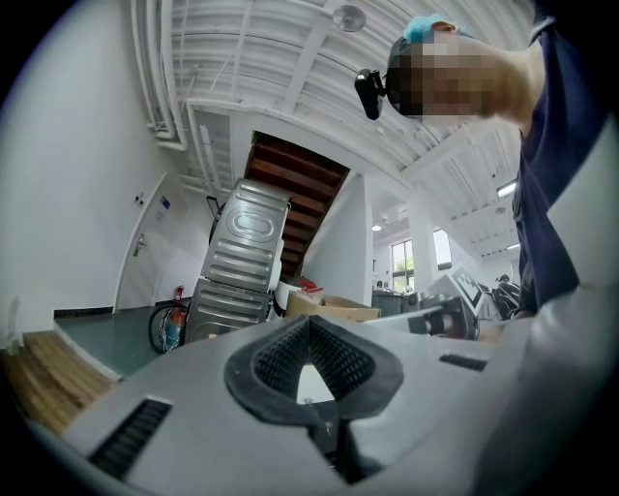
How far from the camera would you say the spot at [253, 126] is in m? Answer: 1.21 metres
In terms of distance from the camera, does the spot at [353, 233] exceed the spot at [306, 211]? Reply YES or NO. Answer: NO
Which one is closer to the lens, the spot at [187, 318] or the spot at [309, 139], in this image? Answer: the spot at [187, 318]
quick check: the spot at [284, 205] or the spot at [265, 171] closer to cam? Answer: the spot at [284, 205]
